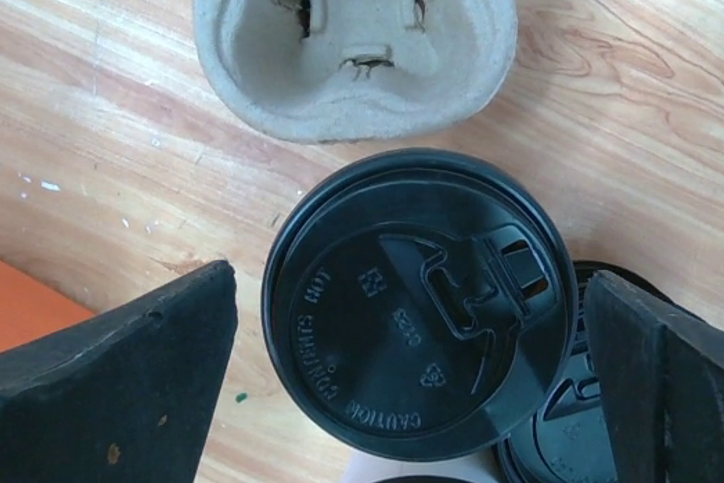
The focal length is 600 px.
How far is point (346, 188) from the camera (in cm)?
14.8
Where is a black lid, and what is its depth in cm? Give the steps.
Location: (420, 284)
Endpoints: (262, 305), (576, 305)
Size in the image = 576 − 262 = 314 px
True size ≈ 8.0 cm
Depth = focal length × true size ÷ size in the image = 600 × 8.0 ÷ 314 = 15.3 cm
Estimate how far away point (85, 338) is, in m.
0.10
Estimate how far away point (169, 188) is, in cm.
27.3
